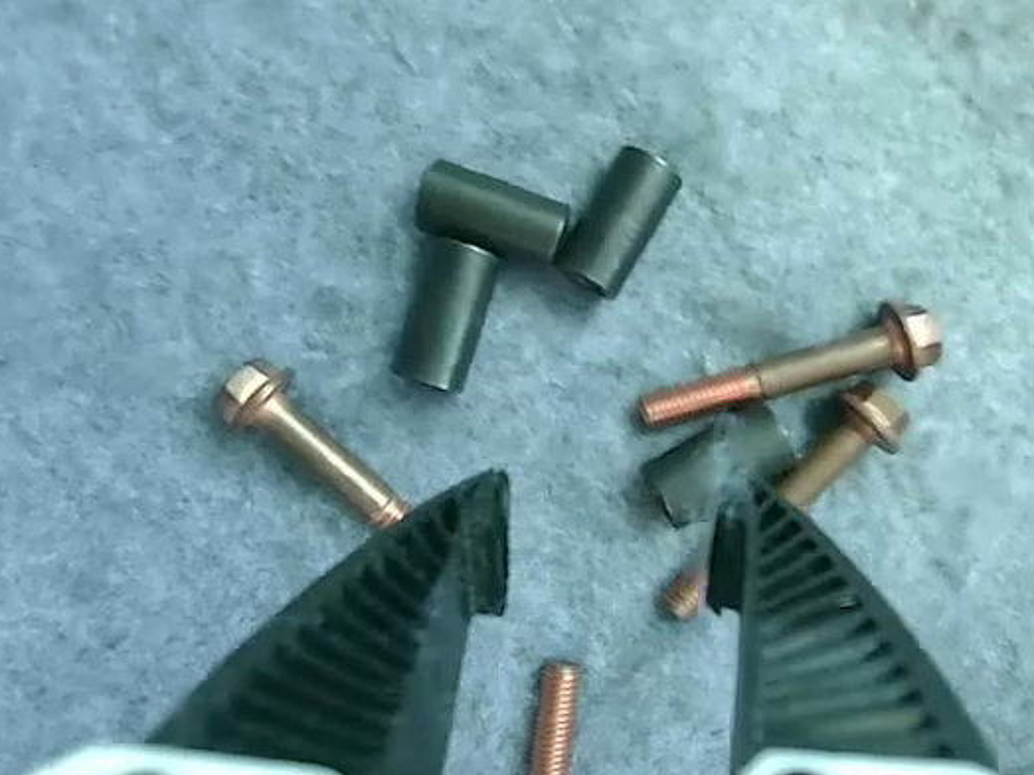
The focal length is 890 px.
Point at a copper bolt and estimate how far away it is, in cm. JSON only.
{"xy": [254, 400], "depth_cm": 20.0}
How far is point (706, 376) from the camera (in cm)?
22.1
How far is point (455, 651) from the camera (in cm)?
10.9
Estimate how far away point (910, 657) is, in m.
0.091
